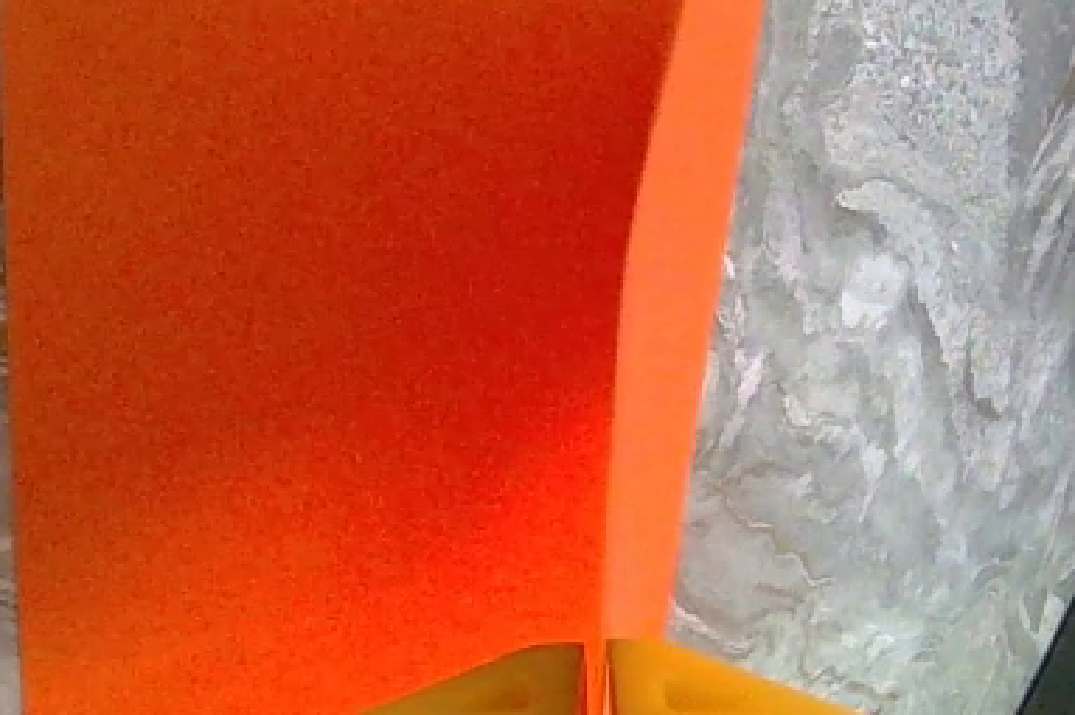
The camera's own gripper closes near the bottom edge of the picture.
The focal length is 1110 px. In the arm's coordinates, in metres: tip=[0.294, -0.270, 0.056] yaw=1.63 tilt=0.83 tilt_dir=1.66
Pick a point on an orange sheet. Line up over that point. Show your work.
Orange sheet: pixel (371, 206)
Spot straight below the gripper: (329, 520)
Gap right in the picture ≈ 0.009 m
Gap up in the picture ≈ 0.034 m
Picture right, in the arm's axes = (cos(yaw), sin(yaw)) = (cos(1.63), sin(1.63)) = (-0.059, 0.998)
Picture up, in the arm's axes = (-sin(yaw), cos(yaw)) = (-0.998, -0.059)
Move = gap right * picture right + gap up * picture up = 0.009 * (-0.059, 0.998) + 0.034 * (-0.998, -0.059) = (-0.034, 0.007) m
Target = tip + move = (0.294, -0.270) + (-0.034, 0.007) = (0.260, -0.263) m
Distance to move = sqrt((-0.034)^2 + 0.007^2) = 0.035 m
Already lined up (within 0.02 m)? 0.035 >= 0.02, so no
